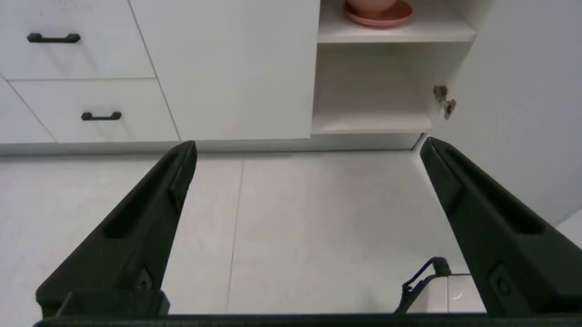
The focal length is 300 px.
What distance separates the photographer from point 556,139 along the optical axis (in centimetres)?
54.0

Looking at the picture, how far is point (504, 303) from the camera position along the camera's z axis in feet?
0.26

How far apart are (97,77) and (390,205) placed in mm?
837

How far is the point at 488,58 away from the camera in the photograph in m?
0.66

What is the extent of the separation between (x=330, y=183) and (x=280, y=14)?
1.619 feet

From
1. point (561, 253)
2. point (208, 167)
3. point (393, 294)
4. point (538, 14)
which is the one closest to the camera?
point (561, 253)

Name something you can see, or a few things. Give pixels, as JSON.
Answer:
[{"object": "plate", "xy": [377, 11]}]

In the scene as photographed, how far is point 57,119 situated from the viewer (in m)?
0.79

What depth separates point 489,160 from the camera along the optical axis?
0.70m

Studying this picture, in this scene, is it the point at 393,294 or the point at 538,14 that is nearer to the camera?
the point at 538,14

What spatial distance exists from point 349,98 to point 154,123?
60.9cm

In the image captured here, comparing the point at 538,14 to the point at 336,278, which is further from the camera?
the point at 336,278

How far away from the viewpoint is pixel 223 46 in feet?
2.17

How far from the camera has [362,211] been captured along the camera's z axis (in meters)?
0.84

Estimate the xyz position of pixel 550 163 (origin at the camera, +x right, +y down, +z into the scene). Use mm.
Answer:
(495, -4, 557)

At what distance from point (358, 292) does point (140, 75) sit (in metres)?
0.74

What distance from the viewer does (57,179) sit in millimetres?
901

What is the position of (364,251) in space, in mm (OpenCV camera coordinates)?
(190, 222, 769)
